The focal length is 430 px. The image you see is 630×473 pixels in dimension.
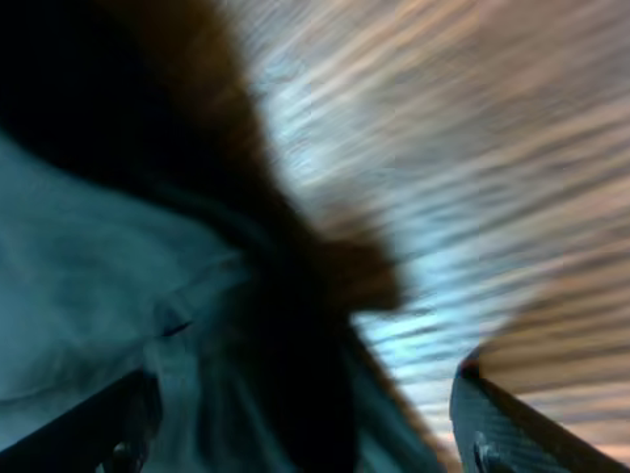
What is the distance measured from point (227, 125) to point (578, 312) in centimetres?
7.2

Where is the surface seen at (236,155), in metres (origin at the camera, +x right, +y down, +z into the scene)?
(-0.015, -0.016, 0.083)

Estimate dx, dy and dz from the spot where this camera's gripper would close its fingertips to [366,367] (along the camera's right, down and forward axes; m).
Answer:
(0.015, -0.002, 0.011)

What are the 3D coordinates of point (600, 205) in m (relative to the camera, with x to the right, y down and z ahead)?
(0.043, -0.005, 0.064)

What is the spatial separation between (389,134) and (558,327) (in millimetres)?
48

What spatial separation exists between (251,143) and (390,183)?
27 millimetres

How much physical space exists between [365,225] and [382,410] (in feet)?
0.185

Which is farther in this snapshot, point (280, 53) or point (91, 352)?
point (91, 352)

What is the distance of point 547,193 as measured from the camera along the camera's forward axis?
0.066 meters

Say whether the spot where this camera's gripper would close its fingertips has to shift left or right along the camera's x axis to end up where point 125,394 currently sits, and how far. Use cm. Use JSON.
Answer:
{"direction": "left", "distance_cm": 3.4}

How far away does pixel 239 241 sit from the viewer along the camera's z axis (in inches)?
3.60

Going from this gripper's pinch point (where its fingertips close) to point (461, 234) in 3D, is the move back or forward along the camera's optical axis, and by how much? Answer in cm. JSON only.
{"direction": "back", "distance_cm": 2.0}

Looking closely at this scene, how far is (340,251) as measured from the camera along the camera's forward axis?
0.088m

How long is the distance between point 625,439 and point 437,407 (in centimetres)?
3.8

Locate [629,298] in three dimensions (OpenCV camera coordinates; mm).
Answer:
(52, 10, 71)

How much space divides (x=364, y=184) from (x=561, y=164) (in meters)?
0.031

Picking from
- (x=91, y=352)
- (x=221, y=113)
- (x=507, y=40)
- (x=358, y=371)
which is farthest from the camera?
(x=91, y=352)

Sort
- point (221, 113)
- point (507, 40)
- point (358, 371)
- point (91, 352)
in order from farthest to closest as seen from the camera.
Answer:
point (91, 352), point (358, 371), point (221, 113), point (507, 40)

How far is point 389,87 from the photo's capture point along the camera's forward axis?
0.215 feet

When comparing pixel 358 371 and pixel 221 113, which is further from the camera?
pixel 358 371

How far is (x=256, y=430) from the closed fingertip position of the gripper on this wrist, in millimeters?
29

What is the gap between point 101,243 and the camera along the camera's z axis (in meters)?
0.107

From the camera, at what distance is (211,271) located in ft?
0.322

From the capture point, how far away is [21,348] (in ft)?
0.538

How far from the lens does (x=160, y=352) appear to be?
0.400 feet

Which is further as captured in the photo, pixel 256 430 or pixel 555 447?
pixel 256 430

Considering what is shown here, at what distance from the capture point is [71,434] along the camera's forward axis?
0.063 m
